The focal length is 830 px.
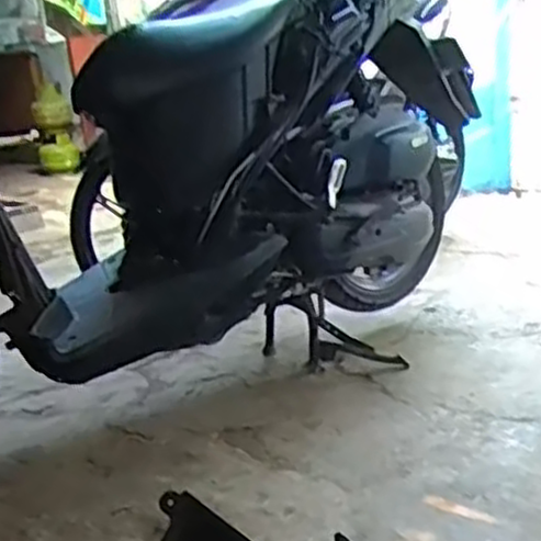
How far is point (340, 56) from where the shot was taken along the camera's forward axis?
6.047 ft

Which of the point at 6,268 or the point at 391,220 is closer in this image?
the point at 6,268

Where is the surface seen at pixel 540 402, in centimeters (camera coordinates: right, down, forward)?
(54.6, 26.9, 167.6)

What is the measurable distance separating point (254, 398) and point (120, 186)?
54.5 centimetres

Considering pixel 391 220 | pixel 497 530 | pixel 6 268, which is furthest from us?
pixel 391 220

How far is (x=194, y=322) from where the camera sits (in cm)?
163.4

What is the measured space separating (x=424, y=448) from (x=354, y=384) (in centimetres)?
34.8

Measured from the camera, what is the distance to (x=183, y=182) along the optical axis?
1.738 m

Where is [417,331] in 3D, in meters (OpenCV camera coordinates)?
(0.381, 0.164, 2.167)

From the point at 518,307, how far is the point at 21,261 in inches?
54.90

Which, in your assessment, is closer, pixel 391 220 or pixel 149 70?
pixel 149 70

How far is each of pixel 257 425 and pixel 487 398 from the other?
18.81 inches

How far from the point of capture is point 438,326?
2.187 metres

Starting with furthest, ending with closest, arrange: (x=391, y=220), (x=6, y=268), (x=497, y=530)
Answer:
(x=391, y=220)
(x=6, y=268)
(x=497, y=530)

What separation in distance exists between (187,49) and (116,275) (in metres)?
0.497

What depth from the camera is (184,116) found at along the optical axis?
1.684m

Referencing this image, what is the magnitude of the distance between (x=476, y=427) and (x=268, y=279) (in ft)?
1.674

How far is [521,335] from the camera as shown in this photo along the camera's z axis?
82.01 inches

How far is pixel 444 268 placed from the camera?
2762 mm

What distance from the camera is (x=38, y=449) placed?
5.480 feet

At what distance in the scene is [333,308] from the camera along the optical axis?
2187 millimetres

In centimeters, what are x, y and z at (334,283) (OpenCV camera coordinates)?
(14.8, 3.5, 196.5)

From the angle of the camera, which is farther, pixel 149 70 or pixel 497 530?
pixel 149 70
